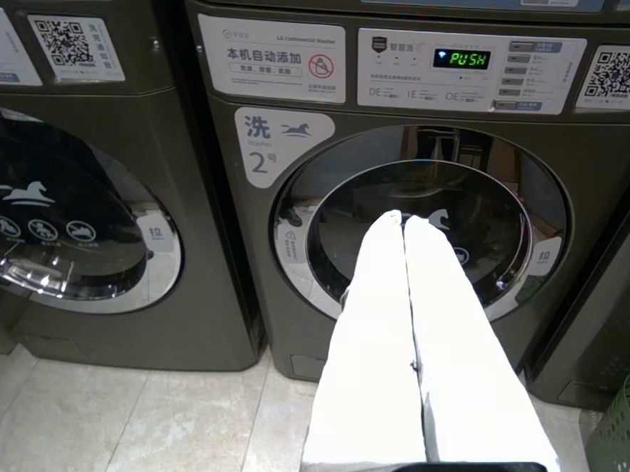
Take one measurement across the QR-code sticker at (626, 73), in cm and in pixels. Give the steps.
Actual size: about 8.6 cm
Edges: (625, 109), (628, 46)
Size in pixels = sqrt((628 - 625)^2 + (109 - 46)^2) = 63 px
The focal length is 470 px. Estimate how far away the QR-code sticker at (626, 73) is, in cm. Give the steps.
Distance = focal length * actual size / size in pixels = 470 * 8.6 / 63 = 64.2 cm
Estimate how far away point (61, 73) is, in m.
0.66
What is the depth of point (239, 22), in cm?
58.3
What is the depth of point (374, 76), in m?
0.62
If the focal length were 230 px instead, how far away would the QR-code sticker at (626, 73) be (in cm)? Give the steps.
Distance = focal length * actual size / size in pixels = 230 * 8.6 / 63 = 31.4 cm
